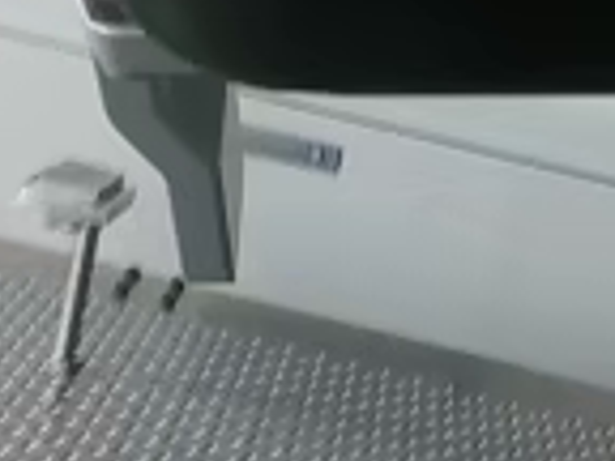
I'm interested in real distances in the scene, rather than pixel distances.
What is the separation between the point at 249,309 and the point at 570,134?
586mm

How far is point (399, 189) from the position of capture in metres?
1.278

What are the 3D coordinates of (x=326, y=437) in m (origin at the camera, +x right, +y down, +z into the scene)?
(0.010, 0.109, 0.688)

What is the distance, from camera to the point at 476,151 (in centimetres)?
126.1

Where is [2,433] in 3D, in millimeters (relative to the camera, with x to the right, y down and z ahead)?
(-143, 95, 620)

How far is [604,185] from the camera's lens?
4.116ft

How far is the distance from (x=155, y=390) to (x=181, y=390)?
1.5cm

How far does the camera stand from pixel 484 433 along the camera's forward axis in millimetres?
732

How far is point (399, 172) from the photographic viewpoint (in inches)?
50.14

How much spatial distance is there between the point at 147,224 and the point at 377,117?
0.841 feet

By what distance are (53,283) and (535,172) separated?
23.71 inches

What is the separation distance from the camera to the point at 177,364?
729 millimetres

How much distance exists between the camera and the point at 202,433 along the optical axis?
0.662 meters

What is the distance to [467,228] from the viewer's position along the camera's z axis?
1.280 meters

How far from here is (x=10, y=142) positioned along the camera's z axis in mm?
1310

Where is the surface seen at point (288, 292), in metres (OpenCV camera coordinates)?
(-0.019, 0.063, 1.320)
